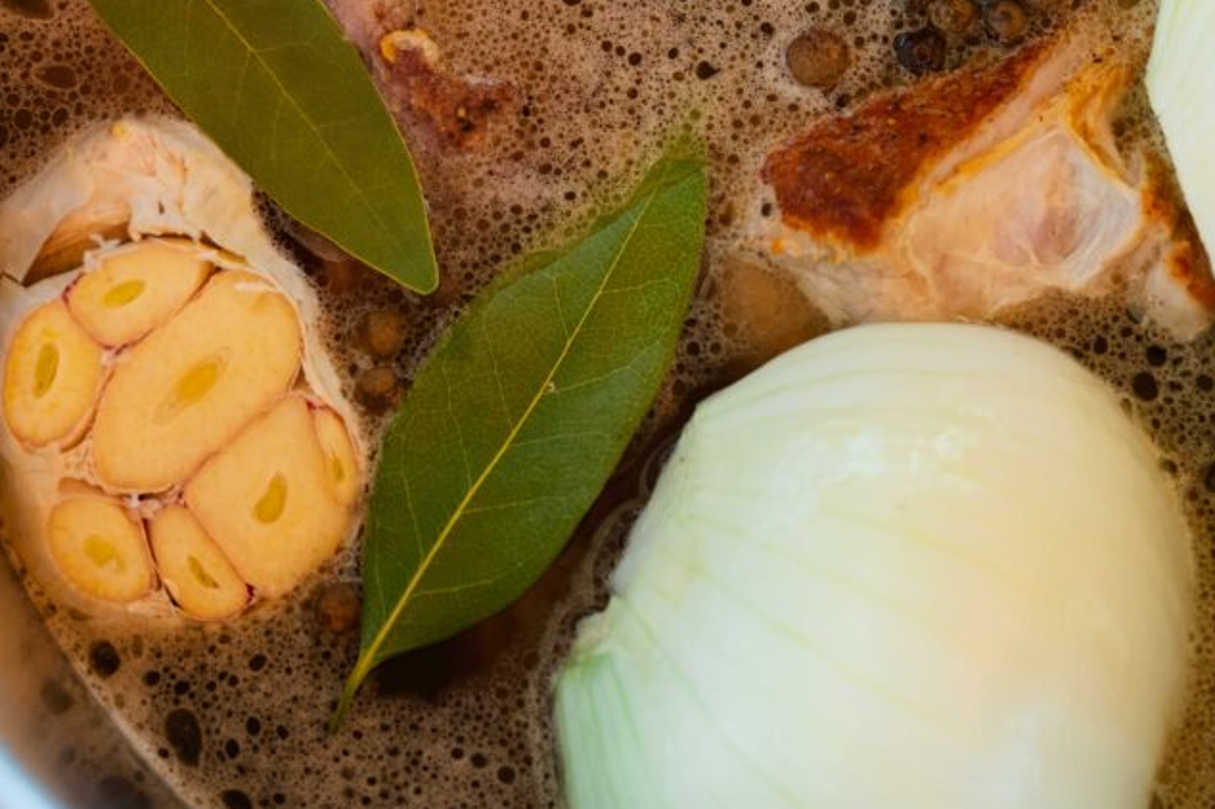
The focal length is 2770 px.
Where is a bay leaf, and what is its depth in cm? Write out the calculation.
Pixel: (524, 416)
Opposite edges: (336, 723), (696, 158)
Apparent size = √((696 - 336)² + (723 - 158)²) = 670 px
Physical size ≈ 7.7 cm
Depth = focal length × physical size / apparent size = 2770 × 7.7 / 670 = 31.8 cm
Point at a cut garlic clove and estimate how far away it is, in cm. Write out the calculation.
Pixel: (194, 382)
Opposite edges: (102, 482), (280, 294)
Apparent size = √((280 - 102)² + (482 - 294)²) = 259 px
Physical size ≈ 2.9 cm
Depth = focal length × physical size / apparent size = 2770 × 2.9 / 259 = 31.0 cm
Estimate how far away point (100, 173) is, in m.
0.324
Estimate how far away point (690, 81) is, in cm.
34.0
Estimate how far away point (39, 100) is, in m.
0.341
